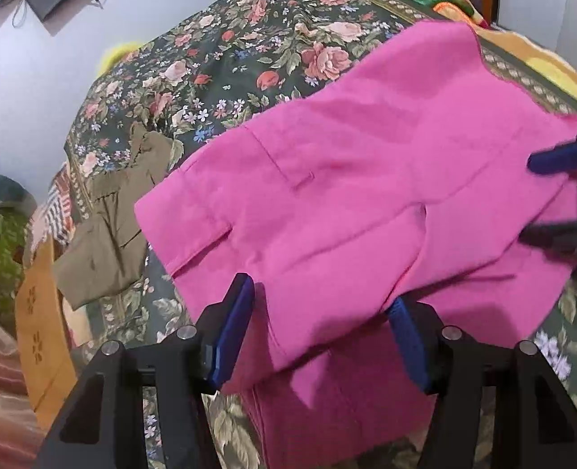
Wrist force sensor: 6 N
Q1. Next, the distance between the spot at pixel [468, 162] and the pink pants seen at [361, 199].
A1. 85 millimeters

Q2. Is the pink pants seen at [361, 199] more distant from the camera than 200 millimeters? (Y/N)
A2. N

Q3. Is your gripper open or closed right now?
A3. It's open.

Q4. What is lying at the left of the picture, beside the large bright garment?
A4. A folded piece of brown-green cloth.

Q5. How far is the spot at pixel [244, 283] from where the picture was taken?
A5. 112 millimeters

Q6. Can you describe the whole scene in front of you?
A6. A bright pink garment lies crumpled across a dark floral cloth, with a brown-green piece of fabric to its left. Black gripper fingers with blue tips reach in from the bottom, and more dark blue and black gripper parts show at the right edge. Other patterned fabrics are partly visible around the edges.

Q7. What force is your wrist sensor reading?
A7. My wrist force sensor reads 6 N.

